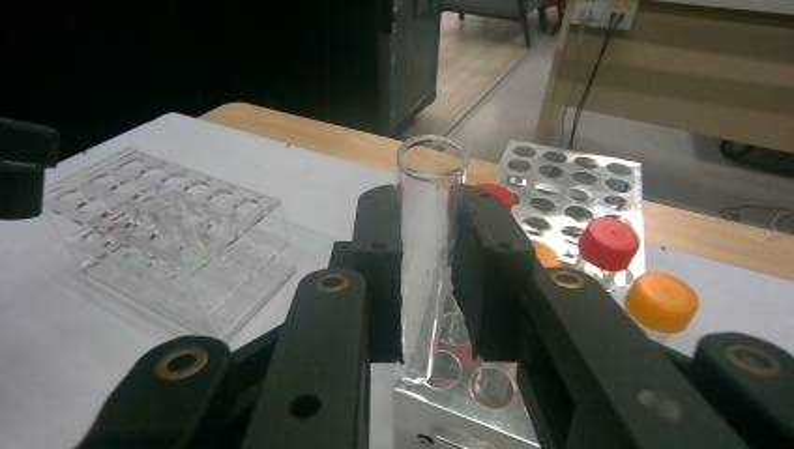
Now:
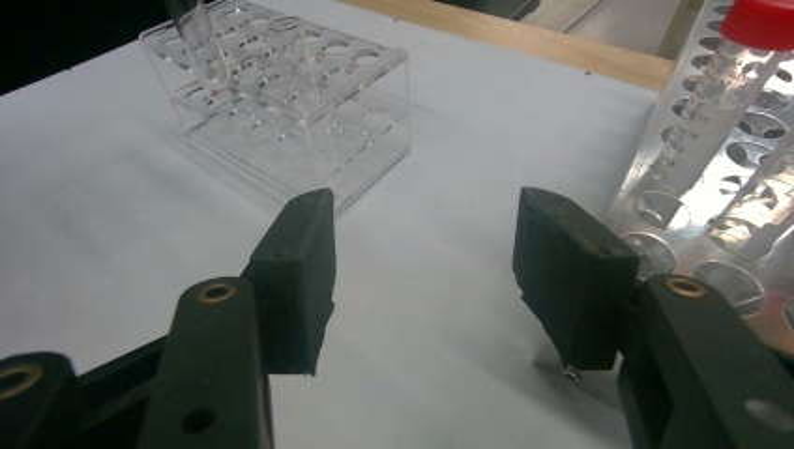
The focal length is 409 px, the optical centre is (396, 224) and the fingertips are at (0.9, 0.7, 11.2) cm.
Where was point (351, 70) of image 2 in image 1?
[231, 219]
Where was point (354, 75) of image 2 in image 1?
[234, 224]
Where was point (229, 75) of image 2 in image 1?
[121, 229]
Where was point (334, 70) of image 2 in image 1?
[217, 220]
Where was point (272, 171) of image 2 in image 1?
[165, 303]
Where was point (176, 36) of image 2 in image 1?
[73, 190]
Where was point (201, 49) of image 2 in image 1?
[96, 202]
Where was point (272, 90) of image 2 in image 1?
[160, 243]
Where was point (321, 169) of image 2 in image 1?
[210, 302]
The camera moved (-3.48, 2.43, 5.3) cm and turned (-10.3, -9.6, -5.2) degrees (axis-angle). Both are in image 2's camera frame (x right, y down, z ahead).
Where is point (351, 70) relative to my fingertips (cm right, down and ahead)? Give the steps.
In image 1: (231, 219)
Lens distortion: small
Corrected for the turn = (231, 219) rotated by (10.3, 9.6, 5.2) degrees = (308, 135)
Shift in y = 135 - 70 = 65 px
Pixels from centre = 135 - 224 = -89 px
Depth = (focal length * move down - pixels from centre * move ahead) / shift = (409 * 2.43 - (-89) * 5.3) / 65 = (993.87 - (-471.7)) / 65 = 1465.57 / 65 = 22.5 cm
Right of the camera = (x - centre x) * depth / focal length = (351 - 396) * 22.5 / 409 = -2.5 cm
Down from the camera = (y - centre y) * depth / focal length = (70 - 224) * 22.5 / 409 = -8.5 cm
Offset = (right, down, depth) - fingertips = (-2.5, -8.5, 22.5) - (0.9, 0.7, 11.2) = (-3.4, -9.2, 11.3) cm
Would closing now pinch that exact spot? no
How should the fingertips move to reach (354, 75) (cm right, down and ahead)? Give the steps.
In image 1: (234, 224)
Lens distortion: small
Corrected for the turn = (234, 224) rotated by (10.3, 9.6, 5.2) degrees = (311, 140)
Shift in y = 140 - 75 = 65 px
Pixels from centre = 140 - 224 = -84 px
Depth = (focal length * move down - pixels from centre * move ahead) / shift = (409 * 2.43 - (-84) * 5.3) / 65 = (993.87 - (-445.2)) / 65 = 1439.07 / 65 = 22.1 cm
Right of the camera = (x - centre x) * depth / focal length = (354 - 396) * 22.1 / 409 = -2.3 cm
Down from the camera = (y - centre y) * depth / focal length = (75 - 224) * 22.1 / 409 = -8.1 cm
Offset = (right, down, depth) - fingertips = (-2.3, -8.1, 22.1) - (0.9, 0.7, 11.2) = (-3.2, -8.8, 10.9) cm
Would closing now pinch that exact spot? no
